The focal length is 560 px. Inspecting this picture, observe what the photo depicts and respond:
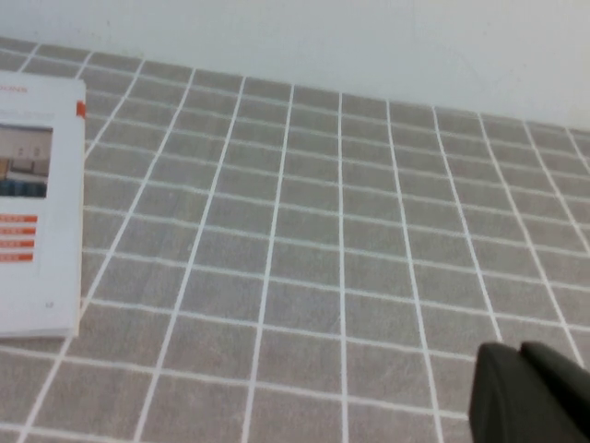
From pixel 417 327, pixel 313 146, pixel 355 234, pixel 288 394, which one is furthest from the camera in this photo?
pixel 313 146

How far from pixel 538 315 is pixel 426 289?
0.08 meters

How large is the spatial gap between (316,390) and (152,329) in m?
0.10

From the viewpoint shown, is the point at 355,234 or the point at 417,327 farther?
the point at 355,234

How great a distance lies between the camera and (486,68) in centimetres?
55.6

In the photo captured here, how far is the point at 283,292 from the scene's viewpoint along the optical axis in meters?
0.35

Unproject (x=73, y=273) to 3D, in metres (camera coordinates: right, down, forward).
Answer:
(-0.128, 0.023, 0.328)

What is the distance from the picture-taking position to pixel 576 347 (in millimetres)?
363

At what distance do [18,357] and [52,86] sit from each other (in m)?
0.28

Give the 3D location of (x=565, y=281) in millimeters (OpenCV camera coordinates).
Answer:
(199, 35, 412)

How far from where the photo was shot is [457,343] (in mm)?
346

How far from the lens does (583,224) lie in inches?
18.62

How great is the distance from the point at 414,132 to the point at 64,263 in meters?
0.35

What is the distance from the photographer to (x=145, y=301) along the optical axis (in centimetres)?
32.5

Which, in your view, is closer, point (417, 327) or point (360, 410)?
point (360, 410)

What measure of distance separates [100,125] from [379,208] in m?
0.23

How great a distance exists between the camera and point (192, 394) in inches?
11.25

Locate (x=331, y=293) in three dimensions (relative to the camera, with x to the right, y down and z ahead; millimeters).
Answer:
(25, 38, 359)

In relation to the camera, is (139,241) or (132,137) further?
(132,137)

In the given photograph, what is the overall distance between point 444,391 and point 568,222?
0.23 m

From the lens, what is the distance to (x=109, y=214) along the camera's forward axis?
37.6 centimetres

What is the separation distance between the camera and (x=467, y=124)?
57.3cm

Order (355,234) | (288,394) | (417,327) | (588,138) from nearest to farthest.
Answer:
(288,394) → (417,327) → (355,234) → (588,138)
